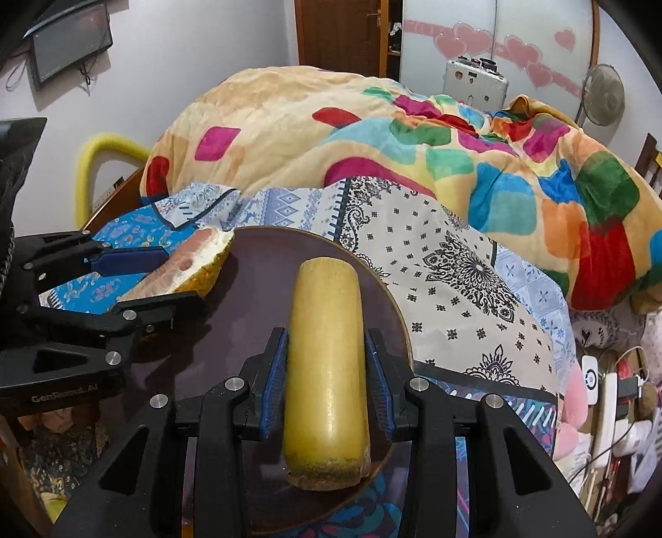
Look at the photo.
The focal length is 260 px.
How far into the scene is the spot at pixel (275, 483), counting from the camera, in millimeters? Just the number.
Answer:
89
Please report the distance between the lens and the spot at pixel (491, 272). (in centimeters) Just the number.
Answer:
18.7
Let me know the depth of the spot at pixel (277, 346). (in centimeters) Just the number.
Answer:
10.0
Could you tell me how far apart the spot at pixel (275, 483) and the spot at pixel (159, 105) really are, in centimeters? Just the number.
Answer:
155.5
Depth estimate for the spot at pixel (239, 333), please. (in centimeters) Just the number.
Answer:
14.6
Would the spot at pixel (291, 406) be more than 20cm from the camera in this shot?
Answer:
nope
